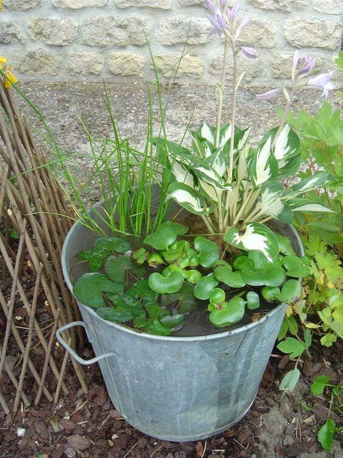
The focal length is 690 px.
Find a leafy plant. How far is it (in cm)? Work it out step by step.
Position in the image: (334, 399)
Edges: (326, 375), (330, 450)
Size in pixels = sqrt((330 - 326)**2 + (450 - 375)**2) = 75 px
True size ~ 16.3 cm
Depth = focal length * true size / size in pixels = 690 * 16.3 / 75 = 150.0 cm
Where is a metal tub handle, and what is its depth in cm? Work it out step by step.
Position in the image: (72, 351)
Edges: (59, 327), (97, 361)
Size in pixels = sqrt((97 - 59)**2 + (361 - 327)**2) = 51 px
True size ~ 9.7 cm
Depth = focal length * true size / size in pixels = 690 * 9.7 / 51 = 131.2 cm
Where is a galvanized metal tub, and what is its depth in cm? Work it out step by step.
Position in the image: (177, 365)
Edges: (56, 332), (257, 387)
Size in pixels = sqrt((257 - 56)**2 + (387 - 332)**2) = 208 px
True size ~ 39.9 cm
Depth = focal length * true size / size in pixels = 690 * 39.9 / 208 = 132.4 cm
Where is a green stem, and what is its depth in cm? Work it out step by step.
Position in the image: (232, 114)
Edges: (230, 182), (233, 42)
Size in pixels = sqrt((233 - 230)**2 + (182 - 42)**2) = 140 px
True size ~ 26.2 cm
Depth = focal length * true size / size in pixels = 690 * 26.2 / 140 = 129.1 cm
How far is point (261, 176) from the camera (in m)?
1.268
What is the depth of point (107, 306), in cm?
125.1
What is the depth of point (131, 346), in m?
1.237
